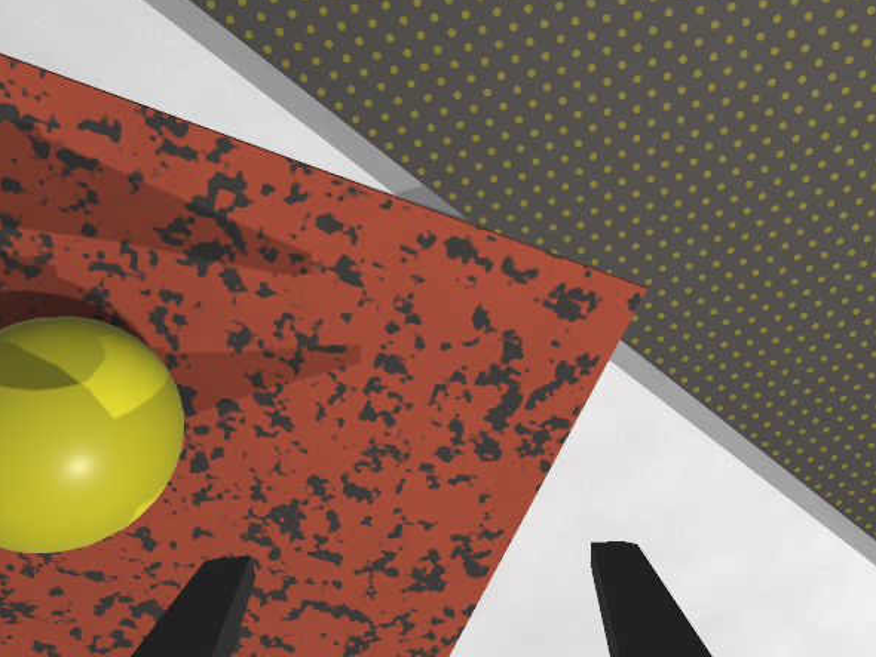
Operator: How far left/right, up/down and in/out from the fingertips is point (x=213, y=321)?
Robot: 6.1 centimeters to the left, 0.4 centimeters up and 9.0 centimeters forward in the hand's frame.
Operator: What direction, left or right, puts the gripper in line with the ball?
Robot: I'm going with left.
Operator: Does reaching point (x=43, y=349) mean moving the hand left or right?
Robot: The answer is left.
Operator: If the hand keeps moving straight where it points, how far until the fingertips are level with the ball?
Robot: About 4.3 centimeters along the axis.
